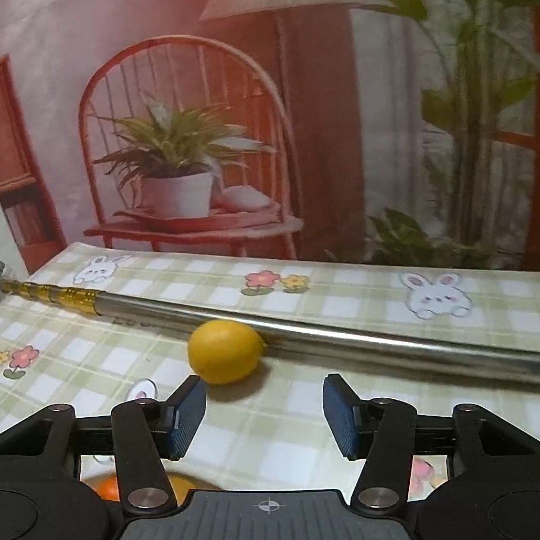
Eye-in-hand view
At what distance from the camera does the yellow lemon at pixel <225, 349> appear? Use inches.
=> 13.2 in, roughly.
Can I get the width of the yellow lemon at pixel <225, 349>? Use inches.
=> About 2.7 in across.
